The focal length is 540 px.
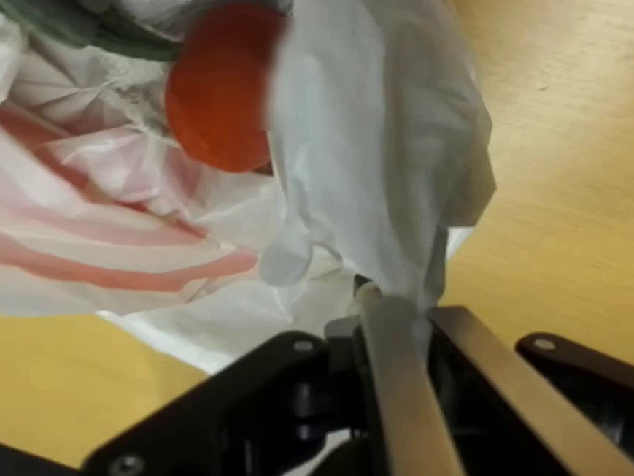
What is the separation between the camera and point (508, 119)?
0.321 meters

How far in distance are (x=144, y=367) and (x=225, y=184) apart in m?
0.321

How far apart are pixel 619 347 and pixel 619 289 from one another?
61mm

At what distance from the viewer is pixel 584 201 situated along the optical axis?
1.132ft

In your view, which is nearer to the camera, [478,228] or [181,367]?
[478,228]

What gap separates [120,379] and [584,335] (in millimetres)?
468

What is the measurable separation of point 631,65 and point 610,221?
0.336ft

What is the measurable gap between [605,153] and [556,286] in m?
0.108

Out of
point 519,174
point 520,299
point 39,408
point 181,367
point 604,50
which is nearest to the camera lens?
point 604,50

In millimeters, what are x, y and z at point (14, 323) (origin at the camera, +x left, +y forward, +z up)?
(327, 562, -92)

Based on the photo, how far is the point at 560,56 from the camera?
29.4 cm

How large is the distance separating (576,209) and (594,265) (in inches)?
1.96

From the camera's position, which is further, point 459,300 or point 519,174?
point 459,300

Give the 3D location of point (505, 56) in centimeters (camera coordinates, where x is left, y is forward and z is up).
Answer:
(-10.3, 30.0, 10.0)

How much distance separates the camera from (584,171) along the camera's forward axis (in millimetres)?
332

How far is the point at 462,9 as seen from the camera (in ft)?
0.948

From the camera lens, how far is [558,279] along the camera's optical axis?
387 millimetres

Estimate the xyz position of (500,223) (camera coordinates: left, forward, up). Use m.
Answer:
(-0.123, 0.368, 0.010)

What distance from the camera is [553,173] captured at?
0.338 metres

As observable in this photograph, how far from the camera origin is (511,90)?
310 millimetres

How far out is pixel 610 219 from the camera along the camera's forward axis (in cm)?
34.9

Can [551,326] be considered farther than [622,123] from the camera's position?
Yes

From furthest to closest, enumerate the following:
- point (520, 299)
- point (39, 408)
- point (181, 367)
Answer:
point (39, 408) > point (181, 367) > point (520, 299)
